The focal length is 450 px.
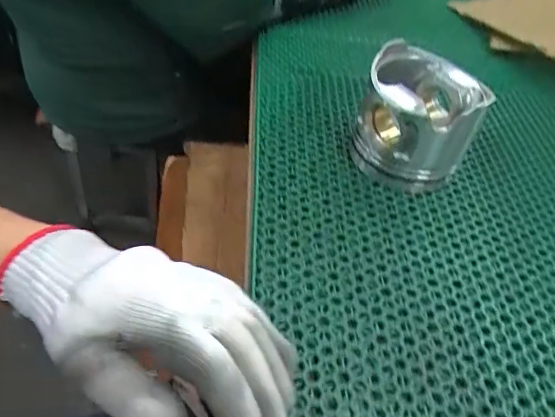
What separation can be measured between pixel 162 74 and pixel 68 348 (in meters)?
0.60

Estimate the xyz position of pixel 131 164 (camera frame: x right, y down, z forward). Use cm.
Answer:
(-31.5, -9.6, 97.6)

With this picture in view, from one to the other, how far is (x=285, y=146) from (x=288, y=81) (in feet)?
0.44

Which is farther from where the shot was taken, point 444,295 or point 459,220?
point 459,220

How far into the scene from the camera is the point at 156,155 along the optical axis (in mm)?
931

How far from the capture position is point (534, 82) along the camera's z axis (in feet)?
2.03

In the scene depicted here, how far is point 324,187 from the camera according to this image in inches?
17.11

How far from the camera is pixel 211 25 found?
1.992 feet

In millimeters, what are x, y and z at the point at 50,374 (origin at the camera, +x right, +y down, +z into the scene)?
(-203, 148, 404)

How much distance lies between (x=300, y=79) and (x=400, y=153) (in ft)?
0.62

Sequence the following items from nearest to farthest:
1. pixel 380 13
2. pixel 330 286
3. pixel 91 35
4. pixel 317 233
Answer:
pixel 330 286, pixel 317 233, pixel 91 35, pixel 380 13

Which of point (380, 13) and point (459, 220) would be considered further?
point (380, 13)

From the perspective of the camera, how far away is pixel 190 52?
0.71m

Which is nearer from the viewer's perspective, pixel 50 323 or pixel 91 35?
pixel 50 323

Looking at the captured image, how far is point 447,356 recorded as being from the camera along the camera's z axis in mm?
329

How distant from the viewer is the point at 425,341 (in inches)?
13.22

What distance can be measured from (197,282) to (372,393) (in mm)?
154

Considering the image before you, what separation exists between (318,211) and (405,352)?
0.472 feet

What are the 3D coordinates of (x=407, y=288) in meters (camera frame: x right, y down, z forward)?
(0.106, 0.065, 0.368)

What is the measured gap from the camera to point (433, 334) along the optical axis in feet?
1.12

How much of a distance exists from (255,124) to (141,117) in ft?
1.32

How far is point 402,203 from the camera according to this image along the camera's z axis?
1.414 ft

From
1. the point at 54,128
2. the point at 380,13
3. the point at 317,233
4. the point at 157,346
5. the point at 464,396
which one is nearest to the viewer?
the point at 157,346
